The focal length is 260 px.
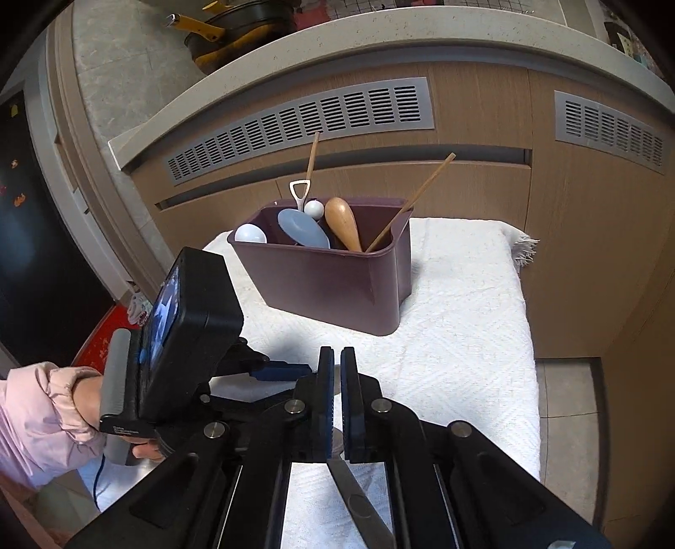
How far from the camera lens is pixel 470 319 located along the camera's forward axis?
24.2 centimetres

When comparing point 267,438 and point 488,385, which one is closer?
point 267,438

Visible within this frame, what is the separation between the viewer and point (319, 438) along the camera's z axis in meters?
0.070

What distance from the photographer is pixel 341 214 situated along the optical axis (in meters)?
0.252

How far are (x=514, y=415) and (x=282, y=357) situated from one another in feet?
0.766

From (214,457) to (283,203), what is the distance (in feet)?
0.963

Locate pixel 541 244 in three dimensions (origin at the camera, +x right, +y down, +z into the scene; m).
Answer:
(0.361, -0.074, 0.349)

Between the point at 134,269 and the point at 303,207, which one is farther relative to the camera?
the point at 134,269

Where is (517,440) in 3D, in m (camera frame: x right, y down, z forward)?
(0.144, 0.122, 0.142)

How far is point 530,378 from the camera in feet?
0.575

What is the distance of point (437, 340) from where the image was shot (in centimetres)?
23.6

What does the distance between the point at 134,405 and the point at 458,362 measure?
0.248 m

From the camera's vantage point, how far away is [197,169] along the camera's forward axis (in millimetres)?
473

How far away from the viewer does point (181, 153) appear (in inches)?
17.80

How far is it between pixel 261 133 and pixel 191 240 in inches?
16.25

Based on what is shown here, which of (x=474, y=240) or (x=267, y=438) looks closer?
(x=267, y=438)

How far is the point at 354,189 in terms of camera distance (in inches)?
16.38
